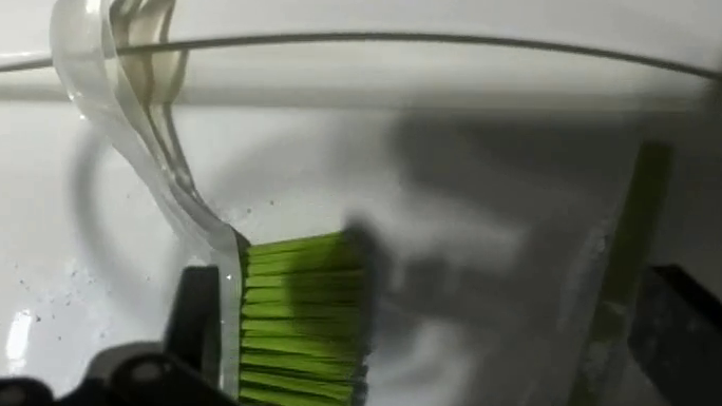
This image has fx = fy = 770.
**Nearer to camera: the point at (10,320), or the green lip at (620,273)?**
the point at (10,320)

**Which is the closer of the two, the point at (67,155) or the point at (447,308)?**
the point at (67,155)

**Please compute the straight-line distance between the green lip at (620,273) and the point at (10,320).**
0.282 metres

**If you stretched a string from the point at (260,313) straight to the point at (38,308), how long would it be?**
0.095 metres

